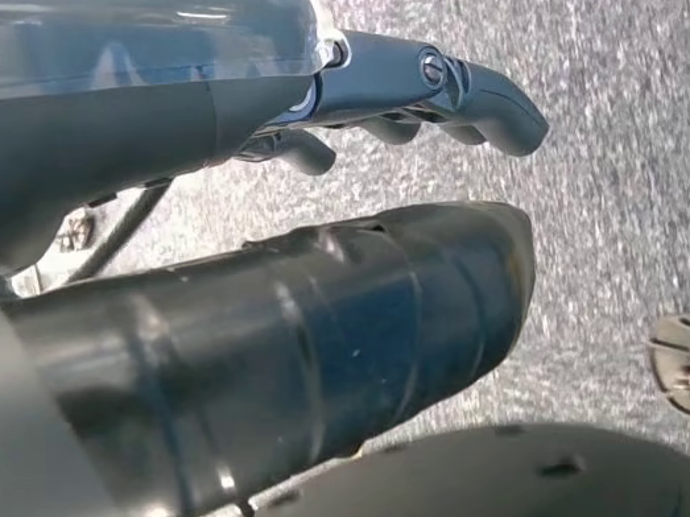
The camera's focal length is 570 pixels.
The spot at (620, 281) is how far from the camera? Tell me briefly. Roughly 18.1 inches from the viewpoint.
Based on this photo, what's the distance between the spot at (598, 77) and the spot at (536, 58)? Tell me briefly. Close to 2.4 inches.
Who's farther from the camera here, the spot at (569, 284) or the spot at (656, 67)? Tell me briefly. The spot at (569, 284) is farther.
Roughly how far is the spot at (656, 67) from the spot at (569, 284) in the actual scene? Tell me briefly. Somewhere around 7.4 inches.
What is the distance between the camera and the spot at (546, 347)? Tell me briefly. The spot at (546, 347) sits about 20.5 inches away.
Is the spot at (536, 58) in excess of 40 inches from the lens? Answer yes or no. no
The spot at (598, 77) — depth? Tell me briefly. I'd estimate 17.6 inches.
Does the spot at (567, 238) lie beyond 38 inches of the camera? Answer yes or no. no
